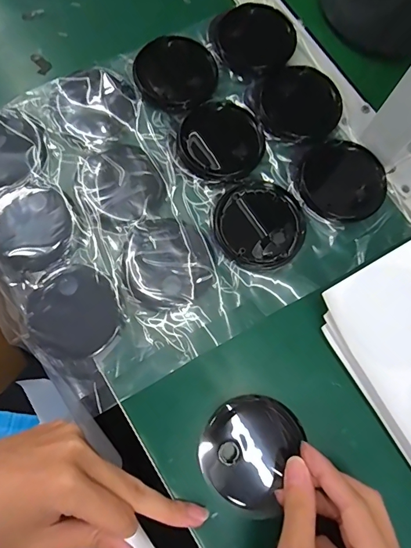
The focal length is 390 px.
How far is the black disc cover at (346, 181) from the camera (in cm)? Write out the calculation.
Edges: (293, 181), (386, 181)
Physical size: about 8.2 cm
Size in pixels = 386 - 293 = 93 px
Depth = focal length * physical size / size in pixels = 390 * 8.2 / 93 = 34.4 cm
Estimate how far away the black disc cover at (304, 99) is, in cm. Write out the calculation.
Edges: (255, 111), (342, 111)
Physical size: about 8.1 cm
Size in pixels = 342 - 255 = 87 px
Depth = focal length * physical size / size in pixels = 390 * 8.1 / 87 = 36.3 cm
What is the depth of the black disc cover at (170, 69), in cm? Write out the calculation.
Edges: (132, 74), (218, 74)
Physical size: about 8.0 cm
Size in pixels = 218 - 132 = 86 px
Depth = focal length * physical size / size in pixels = 390 * 8.0 / 86 = 36.3 cm
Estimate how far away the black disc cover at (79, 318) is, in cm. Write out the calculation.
Edges: (26, 311), (119, 311)
Physical size: about 7.4 cm
Size in pixels = 119 - 26 = 93 px
Depth = focal length * physical size / size in pixels = 390 * 7.4 / 93 = 31.0 cm
